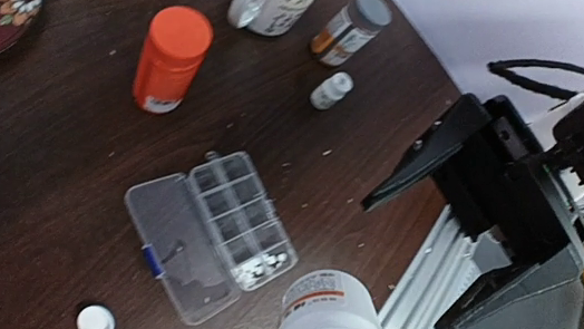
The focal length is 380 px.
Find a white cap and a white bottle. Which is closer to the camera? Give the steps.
White cap: pixel (96, 320), depth ≈ 25.3 cm
White bottle: pixel (331, 92), depth ≈ 44.2 cm
Comparison: 25.3 < 44.2
Closer to the camera: white cap
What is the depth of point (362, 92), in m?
0.526
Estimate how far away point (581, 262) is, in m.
0.161
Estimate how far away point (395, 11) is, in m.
0.656
